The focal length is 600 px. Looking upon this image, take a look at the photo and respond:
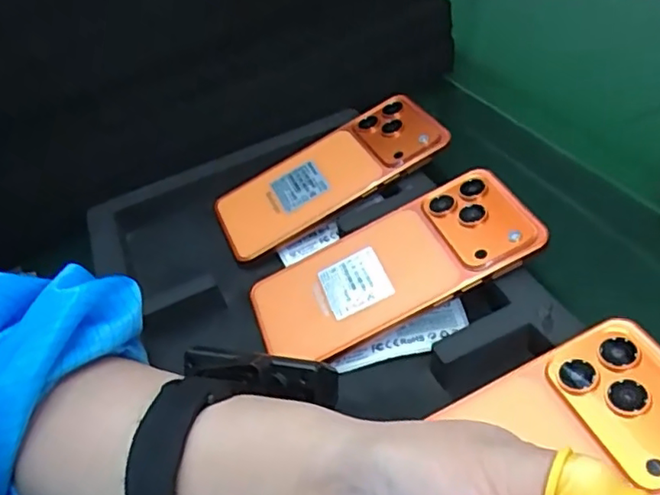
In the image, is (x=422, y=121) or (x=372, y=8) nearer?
(x=422, y=121)

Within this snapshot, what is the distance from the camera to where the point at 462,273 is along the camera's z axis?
0.323 meters

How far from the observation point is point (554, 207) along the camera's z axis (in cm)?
40.7

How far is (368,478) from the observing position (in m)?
0.173

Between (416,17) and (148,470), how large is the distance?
0.441m

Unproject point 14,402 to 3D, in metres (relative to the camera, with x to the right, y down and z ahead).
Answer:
(-0.121, 0.059, 0.230)

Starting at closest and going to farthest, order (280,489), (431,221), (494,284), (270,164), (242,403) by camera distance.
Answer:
1. (280,489)
2. (242,403)
3. (494,284)
4. (431,221)
5. (270,164)

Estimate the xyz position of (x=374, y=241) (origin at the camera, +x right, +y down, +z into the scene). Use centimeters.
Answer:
(2.7, -0.4, 36.5)

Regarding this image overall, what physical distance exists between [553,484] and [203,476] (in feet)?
0.377

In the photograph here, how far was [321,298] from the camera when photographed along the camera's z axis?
0.345 m

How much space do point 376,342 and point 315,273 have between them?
0.060 meters

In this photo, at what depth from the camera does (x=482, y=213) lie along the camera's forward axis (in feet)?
1.124

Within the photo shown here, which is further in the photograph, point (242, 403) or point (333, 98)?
point (333, 98)

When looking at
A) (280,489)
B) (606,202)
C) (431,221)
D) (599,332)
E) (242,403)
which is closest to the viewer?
(280,489)

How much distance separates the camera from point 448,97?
1.707 ft

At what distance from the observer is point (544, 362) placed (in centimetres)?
27.1

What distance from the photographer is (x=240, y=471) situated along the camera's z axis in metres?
0.202

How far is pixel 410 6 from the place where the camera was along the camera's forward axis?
52.2cm

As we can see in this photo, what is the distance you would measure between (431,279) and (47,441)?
0.648 feet

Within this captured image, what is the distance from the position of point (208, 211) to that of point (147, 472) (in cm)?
25.2

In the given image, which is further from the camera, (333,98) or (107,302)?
(333,98)

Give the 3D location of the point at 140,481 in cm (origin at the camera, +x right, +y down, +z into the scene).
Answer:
(-6.7, 8.3, 21.3)

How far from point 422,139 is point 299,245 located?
10.9 centimetres
